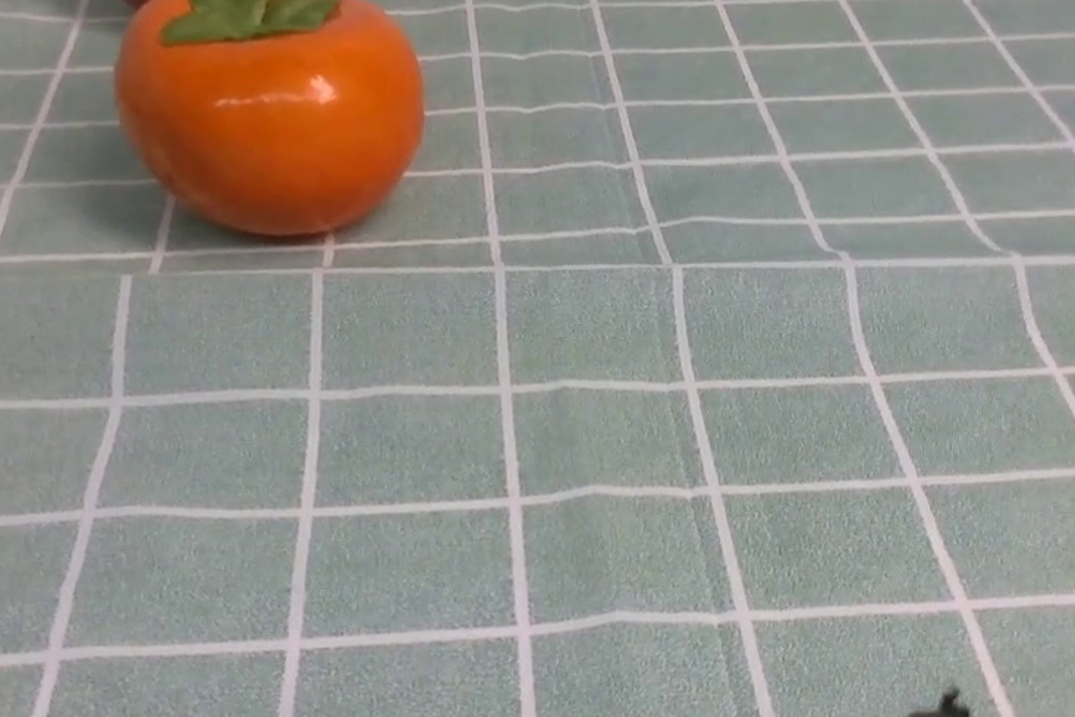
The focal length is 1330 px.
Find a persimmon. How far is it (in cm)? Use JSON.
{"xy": [267, 103], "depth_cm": 34.6}
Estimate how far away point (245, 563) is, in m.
0.293
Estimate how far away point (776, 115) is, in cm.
44.5
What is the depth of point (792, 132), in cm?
43.6
